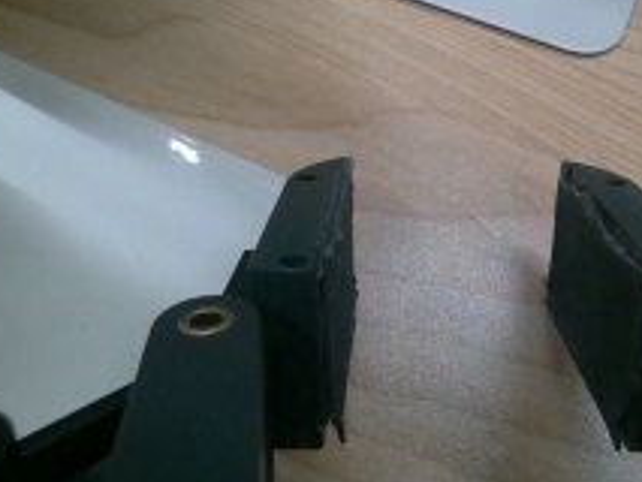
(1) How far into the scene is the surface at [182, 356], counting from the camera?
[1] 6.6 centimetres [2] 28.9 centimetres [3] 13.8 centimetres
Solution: [1] 6.6 centimetres
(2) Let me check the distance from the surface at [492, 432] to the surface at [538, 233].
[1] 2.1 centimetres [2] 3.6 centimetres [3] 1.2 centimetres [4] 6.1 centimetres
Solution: [2] 3.6 centimetres
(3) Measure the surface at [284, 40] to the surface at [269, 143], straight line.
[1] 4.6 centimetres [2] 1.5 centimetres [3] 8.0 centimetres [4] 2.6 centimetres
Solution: [4] 2.6 centimetres
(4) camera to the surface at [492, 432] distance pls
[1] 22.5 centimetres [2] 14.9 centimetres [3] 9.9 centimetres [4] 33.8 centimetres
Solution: [3] 9.9 centimetres
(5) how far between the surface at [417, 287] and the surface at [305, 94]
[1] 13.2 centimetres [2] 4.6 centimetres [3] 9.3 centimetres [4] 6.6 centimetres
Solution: [2] 4.6 centimetres
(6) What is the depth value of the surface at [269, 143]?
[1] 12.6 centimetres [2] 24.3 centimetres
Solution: [1] 12.6 centimetres
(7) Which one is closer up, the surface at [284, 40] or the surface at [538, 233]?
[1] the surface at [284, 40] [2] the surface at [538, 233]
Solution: [2] the surface at [538, 233]
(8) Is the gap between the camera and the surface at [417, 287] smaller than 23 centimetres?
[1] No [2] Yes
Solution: [2] Yes
